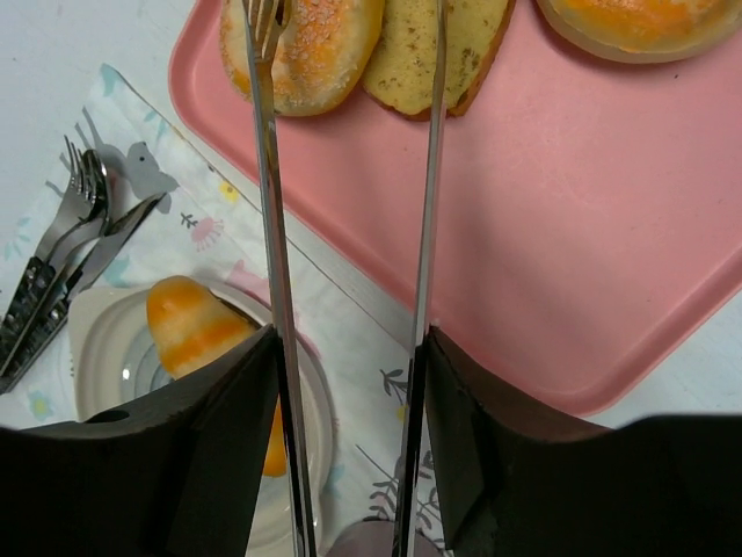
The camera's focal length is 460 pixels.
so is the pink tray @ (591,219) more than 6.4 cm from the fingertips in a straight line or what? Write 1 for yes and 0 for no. 1
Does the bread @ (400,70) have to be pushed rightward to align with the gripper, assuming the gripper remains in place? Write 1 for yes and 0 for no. 0
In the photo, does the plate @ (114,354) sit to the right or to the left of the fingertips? left
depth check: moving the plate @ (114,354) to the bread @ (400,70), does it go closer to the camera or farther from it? closer
